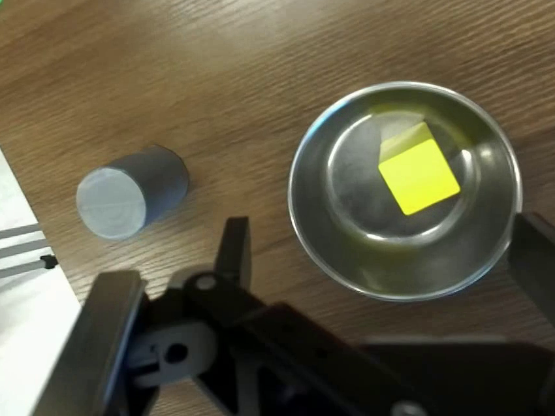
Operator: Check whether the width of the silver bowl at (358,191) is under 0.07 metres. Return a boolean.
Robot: false
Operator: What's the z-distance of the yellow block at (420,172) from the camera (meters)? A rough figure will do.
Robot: 0.24
